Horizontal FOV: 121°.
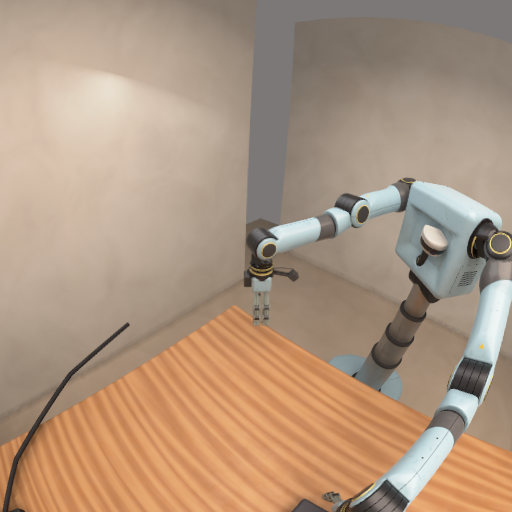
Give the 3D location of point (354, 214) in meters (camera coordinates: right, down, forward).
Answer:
(0.286, -0.120, 0.659)

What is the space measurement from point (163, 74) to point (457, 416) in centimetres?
172.1

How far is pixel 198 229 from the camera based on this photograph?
170.4 cm

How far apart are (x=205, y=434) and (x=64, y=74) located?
4.929ft

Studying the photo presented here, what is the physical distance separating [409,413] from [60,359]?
184.6 centimetres

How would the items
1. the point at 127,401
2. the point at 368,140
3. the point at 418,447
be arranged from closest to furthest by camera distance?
the point at 418,447 → the point at 127,401 → the point at 368,140

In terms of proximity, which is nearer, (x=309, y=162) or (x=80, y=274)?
(x=80, y=274)

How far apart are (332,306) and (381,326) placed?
1.592 ft

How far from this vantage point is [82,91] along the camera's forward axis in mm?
747

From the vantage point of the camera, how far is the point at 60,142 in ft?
2.571

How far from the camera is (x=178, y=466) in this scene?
0.431 m

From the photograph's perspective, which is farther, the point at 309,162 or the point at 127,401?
the point at 309,162

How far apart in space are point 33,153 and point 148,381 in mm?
1086

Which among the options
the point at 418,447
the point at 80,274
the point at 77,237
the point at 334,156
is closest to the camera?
the point at 418,447

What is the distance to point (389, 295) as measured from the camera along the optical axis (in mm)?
2149

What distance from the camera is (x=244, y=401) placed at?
62.4cm

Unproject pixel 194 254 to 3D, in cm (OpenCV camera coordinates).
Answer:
(-45.6, -1.1, 176.6)

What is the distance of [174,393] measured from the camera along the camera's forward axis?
62.4 cm

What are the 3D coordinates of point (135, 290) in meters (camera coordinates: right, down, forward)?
(-0.795, 0.228, 1.459)

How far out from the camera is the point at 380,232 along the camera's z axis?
2.009 meters

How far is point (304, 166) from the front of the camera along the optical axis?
7.483 ft

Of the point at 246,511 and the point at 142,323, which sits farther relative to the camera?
the point at 142,323

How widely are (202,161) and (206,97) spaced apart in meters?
0.432
